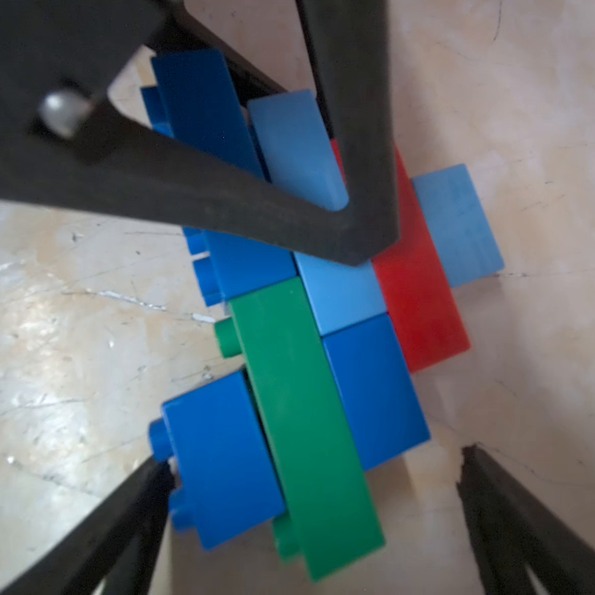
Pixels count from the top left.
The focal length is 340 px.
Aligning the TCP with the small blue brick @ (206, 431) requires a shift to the left.
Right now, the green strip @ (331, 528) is 1.5 cm from the gripper tips.
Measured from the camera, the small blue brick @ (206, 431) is 8.0 cm away.
